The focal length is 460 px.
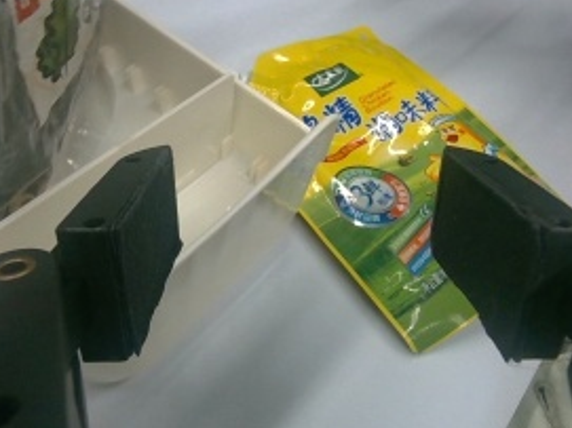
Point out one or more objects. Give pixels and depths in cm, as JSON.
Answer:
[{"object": "pouch", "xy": [391, 178], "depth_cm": 25.1}, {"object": "box", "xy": [222, 163], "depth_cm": 25.2}]

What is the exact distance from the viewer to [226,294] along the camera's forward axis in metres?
0.21

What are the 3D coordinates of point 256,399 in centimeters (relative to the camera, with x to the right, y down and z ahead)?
(-1.2, 7.7, 19.1)

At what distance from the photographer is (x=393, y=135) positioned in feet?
0.89

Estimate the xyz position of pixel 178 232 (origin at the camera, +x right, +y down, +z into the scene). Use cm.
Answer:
(-2.5, 0.4, 10.8)

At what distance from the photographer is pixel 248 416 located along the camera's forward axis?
187mm

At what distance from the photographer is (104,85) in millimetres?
274

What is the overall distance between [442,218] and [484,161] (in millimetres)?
15

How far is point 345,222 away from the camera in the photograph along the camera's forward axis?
0.23 m

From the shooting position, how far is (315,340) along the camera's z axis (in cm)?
20.9

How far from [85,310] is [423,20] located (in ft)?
1.25

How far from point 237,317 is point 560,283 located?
0.15 metres

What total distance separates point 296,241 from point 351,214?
3.1 cm

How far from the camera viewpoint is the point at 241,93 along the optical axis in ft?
0.72

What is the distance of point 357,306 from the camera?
0.729 feet

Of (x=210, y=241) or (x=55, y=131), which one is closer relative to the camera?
(x=210, y=241)

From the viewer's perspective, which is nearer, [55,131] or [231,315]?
[55,131]
